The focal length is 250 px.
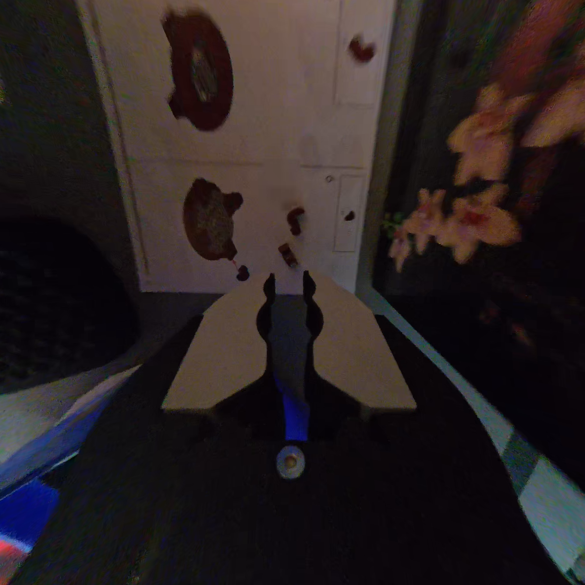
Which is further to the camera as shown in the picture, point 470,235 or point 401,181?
point 401,181

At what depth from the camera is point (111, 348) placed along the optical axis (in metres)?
0.205

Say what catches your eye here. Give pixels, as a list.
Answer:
- open booklet (285, 152)

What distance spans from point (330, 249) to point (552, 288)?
5.48 inches

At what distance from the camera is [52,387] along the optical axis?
0.235 meters

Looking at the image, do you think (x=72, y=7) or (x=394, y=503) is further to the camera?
(x=72, y=7)

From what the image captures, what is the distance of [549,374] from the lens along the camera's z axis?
6.5 centimetres

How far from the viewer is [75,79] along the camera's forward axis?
151mm

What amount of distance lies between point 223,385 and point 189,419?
0.036 ft

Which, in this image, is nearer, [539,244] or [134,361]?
[539,244]

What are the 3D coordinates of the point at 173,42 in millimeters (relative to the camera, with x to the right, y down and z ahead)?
(-70, -147, 145)

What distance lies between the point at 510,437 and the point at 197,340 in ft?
1.208

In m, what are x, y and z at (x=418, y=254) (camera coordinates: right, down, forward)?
(0.067, -0.020, 0.131)

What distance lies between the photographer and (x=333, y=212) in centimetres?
18.4

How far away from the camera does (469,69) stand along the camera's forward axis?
0.098 metres

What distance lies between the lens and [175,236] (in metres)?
0.188

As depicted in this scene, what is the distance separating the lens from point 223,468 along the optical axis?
0.158 ft

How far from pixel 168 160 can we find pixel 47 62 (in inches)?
3.19
